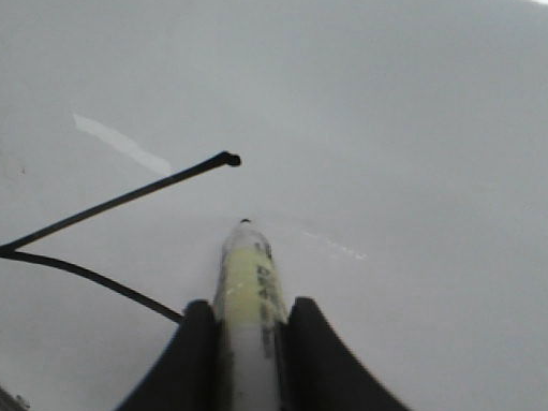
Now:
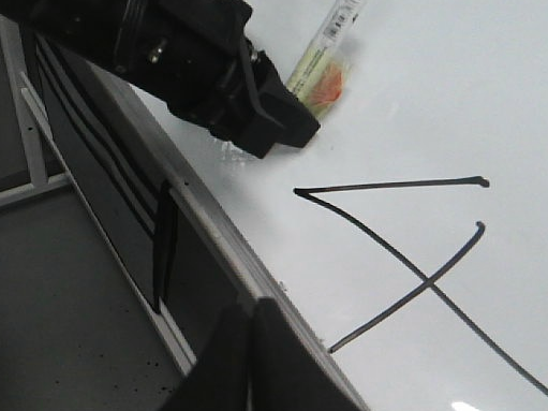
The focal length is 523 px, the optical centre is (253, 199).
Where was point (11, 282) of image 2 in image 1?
out of view
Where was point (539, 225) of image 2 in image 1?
[320, 202]
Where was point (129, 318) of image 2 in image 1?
hidden
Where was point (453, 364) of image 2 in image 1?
out of view
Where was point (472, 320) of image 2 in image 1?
hidden
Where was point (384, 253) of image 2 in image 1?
[137, 308]
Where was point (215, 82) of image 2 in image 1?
out of view
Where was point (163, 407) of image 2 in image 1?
on the gripper
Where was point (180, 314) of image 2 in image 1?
hidden
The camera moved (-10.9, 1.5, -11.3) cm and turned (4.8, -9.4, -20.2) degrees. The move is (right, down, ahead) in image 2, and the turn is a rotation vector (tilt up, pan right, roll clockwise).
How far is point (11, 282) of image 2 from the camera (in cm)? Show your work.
Match in image 1: out of view, so can't triangulate
Depth ≈ 130.2 cm
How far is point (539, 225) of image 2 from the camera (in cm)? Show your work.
Match in image 1: (320, 202)
Lens distortion: small
Without the rotation = (320, 202) rotated by (-4.8, 9.4, 20.2) degrees = (395, 285)
Shift in x = 395 − 539 = -144 px
Pixels from centre = 395 − 253 = 142 px
Depth = (focal length × move right − pixels from centre × move ahead) ÷ shift = (523 × (-10.9) − 142 × (-11.3)) ÷ (-144) = (-5700.7 − (-1604.6)) ÷ (-144) = -4096.1 ÷ (-144) = 28.4 cm
